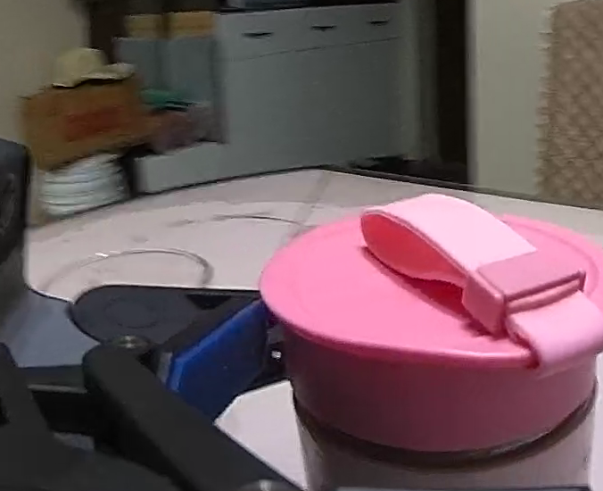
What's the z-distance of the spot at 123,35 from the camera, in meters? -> 2.56 m
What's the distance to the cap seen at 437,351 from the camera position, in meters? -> 0.11 m
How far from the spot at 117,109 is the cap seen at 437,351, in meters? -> 2.23 m
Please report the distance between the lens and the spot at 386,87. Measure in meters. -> 3.14 m
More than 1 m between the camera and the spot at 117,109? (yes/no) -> yes
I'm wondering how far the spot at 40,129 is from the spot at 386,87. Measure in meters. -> 1.73 m
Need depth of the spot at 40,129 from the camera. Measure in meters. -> 2.06 m
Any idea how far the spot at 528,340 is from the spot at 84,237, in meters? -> 0.59 m
